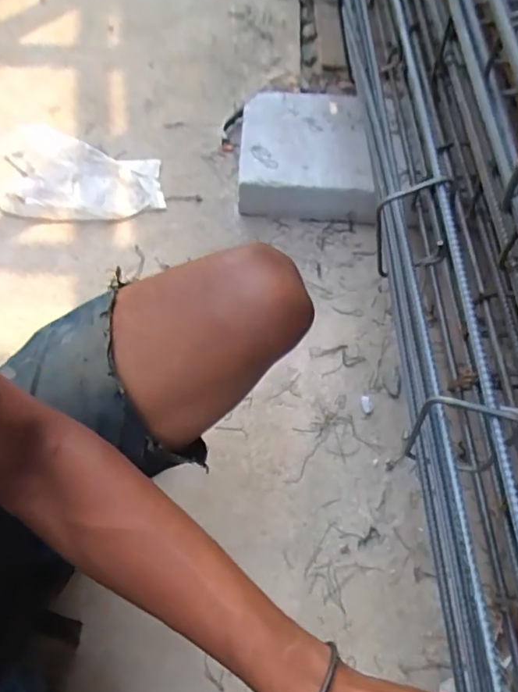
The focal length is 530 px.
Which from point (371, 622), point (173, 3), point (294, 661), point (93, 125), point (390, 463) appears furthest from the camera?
point (173, 3)

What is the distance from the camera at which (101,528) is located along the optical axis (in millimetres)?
326

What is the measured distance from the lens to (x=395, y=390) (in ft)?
2.34

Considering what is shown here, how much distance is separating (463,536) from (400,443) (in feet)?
1.01

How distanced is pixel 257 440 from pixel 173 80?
657mm

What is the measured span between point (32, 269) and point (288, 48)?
0.63m

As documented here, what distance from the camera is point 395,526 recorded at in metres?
0.64

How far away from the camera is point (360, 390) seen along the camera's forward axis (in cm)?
71.5

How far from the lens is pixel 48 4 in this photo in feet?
3.24

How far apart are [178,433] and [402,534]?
36.6 cm

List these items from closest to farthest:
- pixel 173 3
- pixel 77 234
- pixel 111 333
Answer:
pixel 111 333 → pixel 77 234 → pixel 173 3

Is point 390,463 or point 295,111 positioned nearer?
point 390,463

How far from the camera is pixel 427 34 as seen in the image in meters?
0.71

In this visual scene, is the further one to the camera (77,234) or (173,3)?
(173,3)

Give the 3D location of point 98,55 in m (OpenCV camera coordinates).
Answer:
(-0.281, -0.509, 0.927)

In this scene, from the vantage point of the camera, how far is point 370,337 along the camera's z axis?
2.460 ft

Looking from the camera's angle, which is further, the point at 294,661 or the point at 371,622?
the point at 371,622

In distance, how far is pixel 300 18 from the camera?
103.8 centimetres

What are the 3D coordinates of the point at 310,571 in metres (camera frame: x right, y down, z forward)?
(0.061, 0.267, 0.623)

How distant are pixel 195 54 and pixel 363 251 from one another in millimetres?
492

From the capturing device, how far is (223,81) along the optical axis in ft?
3.06

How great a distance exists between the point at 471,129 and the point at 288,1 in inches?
23.61

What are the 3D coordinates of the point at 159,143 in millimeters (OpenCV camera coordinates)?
(-165, -336, 878)
